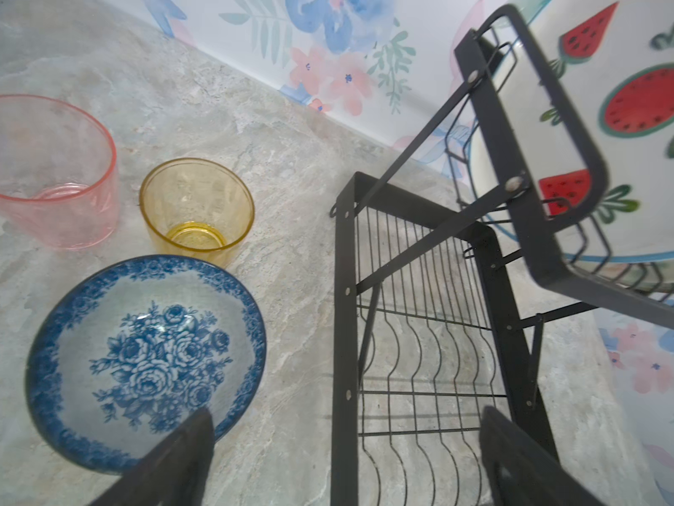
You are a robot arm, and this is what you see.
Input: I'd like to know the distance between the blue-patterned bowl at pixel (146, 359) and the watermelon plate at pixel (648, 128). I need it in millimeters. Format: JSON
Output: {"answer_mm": 339}
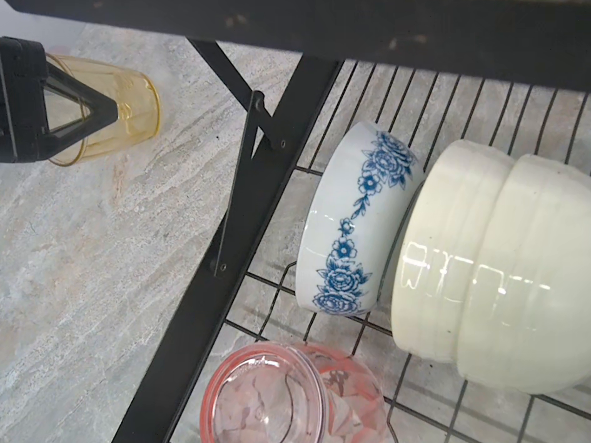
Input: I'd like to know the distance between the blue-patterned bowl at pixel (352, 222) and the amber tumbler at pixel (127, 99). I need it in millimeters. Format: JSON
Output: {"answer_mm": 268}
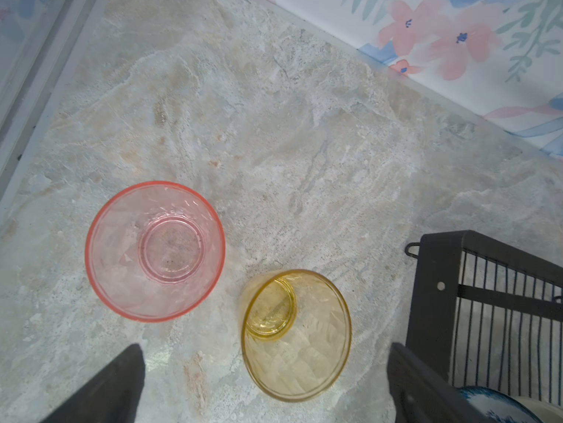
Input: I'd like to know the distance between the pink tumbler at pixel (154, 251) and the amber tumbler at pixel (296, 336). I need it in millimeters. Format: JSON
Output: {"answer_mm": 169}
